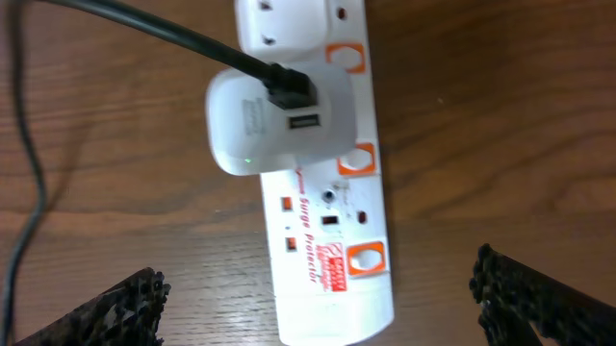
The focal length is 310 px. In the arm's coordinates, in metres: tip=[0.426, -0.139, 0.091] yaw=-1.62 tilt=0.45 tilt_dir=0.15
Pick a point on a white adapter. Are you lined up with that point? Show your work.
White adapter: at (280, 119)
Where the gripper would land: (318, 238)
Error right in the picture ≈ -0.014 m
Error up in the picture ≈ 0.057 m
Picture right, in the arm's axes = (cos(yaw), sin(yaw)) = (cos(-1.62), sin(-1.62)) = (-0.049, -0.999)
Picture up, in the arm's axes = (-sin(yaw), cos(yaw)) = (0.999, -0.049)
Move = error right × picture right + error up × picture up = -0.014 × (-0.049, -0.999) + 0.057 × (0.999, -0.049) = (0.058, 0.011) m
Goal = tip + move = (0.426, -0.139) + (0.058, 0.011) = (0.484, -0.128) m
Length of the move = √(0.058² + 0.011²) = 0.059 m
Lined up (within 0.02 m)? 0.059 ≥ 0.02, so no
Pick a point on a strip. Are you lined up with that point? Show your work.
Strip: at (327, 289)
Where the gripper would land: (318, 238)
Error right in the picture ≈ 0.005 m
Error up in the picture ≈ -0.028 m
Picture right, in the arm's axes = (cos(yaw), sin(yaw)) = (cos(-1.62), sin(-1.62)) = (-0.049, -0.999)
Picture up, in the arm's axes = (-sin(yaw), cos(yaw)) = (0.999, -0.049)
Move = error right × picture right + error up × picture up = 0.005 × (-0.049, -0.999) + (-0.028) × (0.999, -0.049) = (-0.028, -0.004) m
Goal = tip + move = (0.426, -0.139) + (-0.028, -0.004) = (0.398, -0.143) m
Length of the move = √((-0.028)² + (-0.004)²) = 0.028 m
Lined up (within 0.02 m)? 0.028 ≥ 0.02, so no
